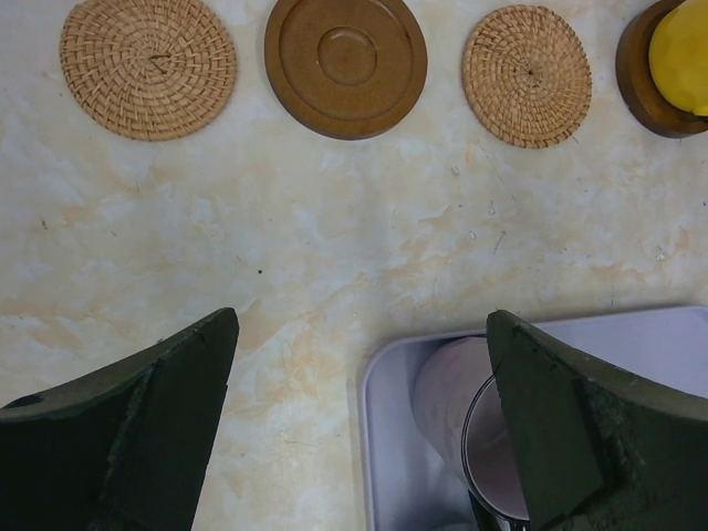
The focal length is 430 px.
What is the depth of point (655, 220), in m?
0.34
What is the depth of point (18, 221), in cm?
24.9
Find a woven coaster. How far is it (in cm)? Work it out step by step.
Location: (148, 65)
Edge pixels: (63, 70), (236, 70)
Apparent size = 236 - 63 = 173 px
Real size: about 9.9 cm
Depth = focal length * real size / apparent size = 430 * 9.9 / 173 = 24.6 cm
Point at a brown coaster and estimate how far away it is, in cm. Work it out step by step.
Location: (345, 60)
Edge pixels: (267, 69), (426, 69)
Apparent size = 426 - 267 = 159 px
Real size: about 10.7 cm
Depth = focal length * real size / apparent size = 430 * 10.7 / 159 = 28.9 cm
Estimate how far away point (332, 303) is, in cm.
28.8
